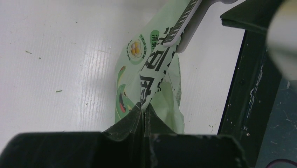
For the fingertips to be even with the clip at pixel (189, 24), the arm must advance 4.9 cm.
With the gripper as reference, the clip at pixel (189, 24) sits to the right.
